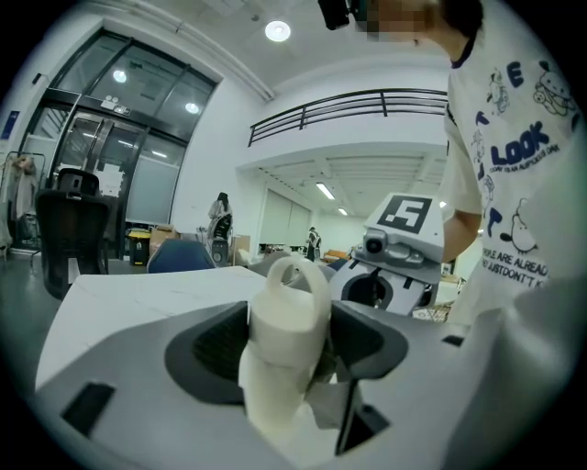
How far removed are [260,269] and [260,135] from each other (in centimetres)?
345.3

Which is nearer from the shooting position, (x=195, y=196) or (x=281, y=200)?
(x=195, y=196)

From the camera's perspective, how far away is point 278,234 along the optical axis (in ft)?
16.641

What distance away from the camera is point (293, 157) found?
243.4 cm

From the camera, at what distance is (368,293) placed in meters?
0.146

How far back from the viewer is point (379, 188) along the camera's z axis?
3.404 metres

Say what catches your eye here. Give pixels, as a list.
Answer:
- cream drink container [280, 317]

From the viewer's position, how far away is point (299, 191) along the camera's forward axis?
17.384 ft

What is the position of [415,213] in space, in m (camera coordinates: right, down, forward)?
(0.132, -0.023, 0.116)

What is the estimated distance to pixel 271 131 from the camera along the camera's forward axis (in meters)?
2.887

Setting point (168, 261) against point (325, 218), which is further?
point (325, 218)

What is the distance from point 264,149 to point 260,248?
2876mm

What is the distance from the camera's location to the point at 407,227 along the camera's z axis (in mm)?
117

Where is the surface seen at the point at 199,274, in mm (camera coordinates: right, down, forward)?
(-370, 161, 488)

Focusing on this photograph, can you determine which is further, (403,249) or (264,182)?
(264,182)

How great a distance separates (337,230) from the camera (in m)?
5.924

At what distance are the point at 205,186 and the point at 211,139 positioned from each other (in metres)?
1.107

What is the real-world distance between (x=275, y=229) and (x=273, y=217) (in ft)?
1.563
